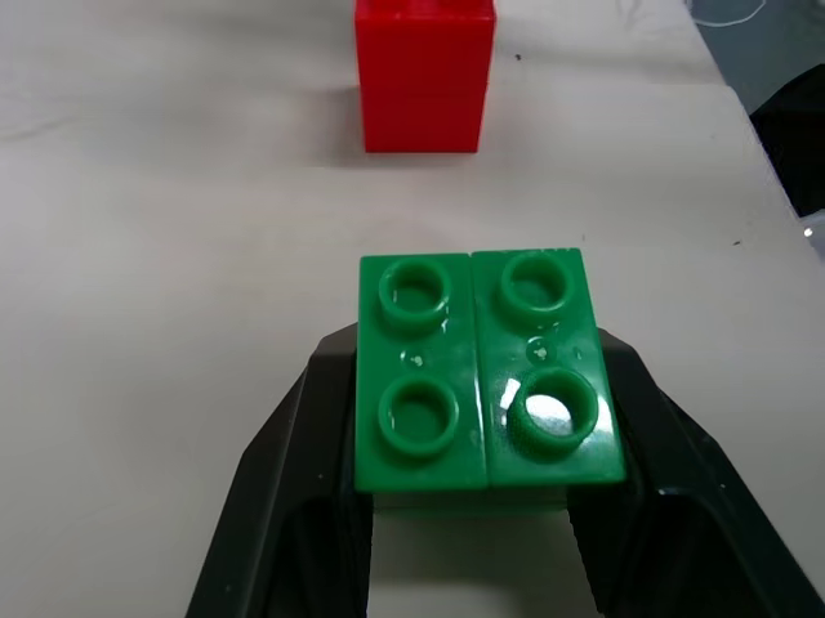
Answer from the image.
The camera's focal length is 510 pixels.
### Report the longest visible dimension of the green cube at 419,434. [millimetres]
33 mm or so.

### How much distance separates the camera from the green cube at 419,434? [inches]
2.6 in from the camera.

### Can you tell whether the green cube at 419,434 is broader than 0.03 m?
Nope.

